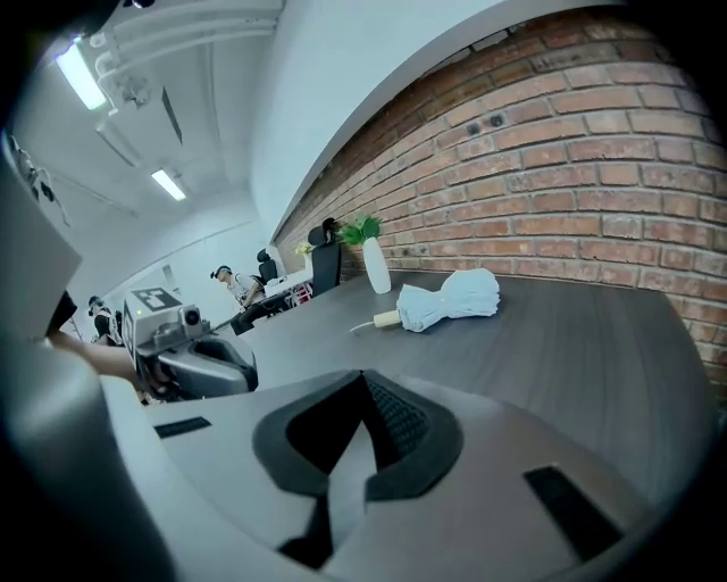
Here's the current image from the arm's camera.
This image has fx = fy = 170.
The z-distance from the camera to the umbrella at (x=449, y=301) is 34.6 centimetres.
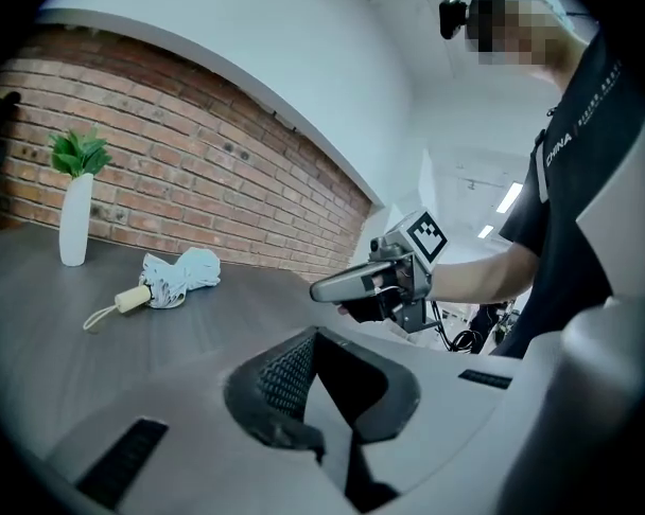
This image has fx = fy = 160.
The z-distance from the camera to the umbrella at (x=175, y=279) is 25.1 centimetres.
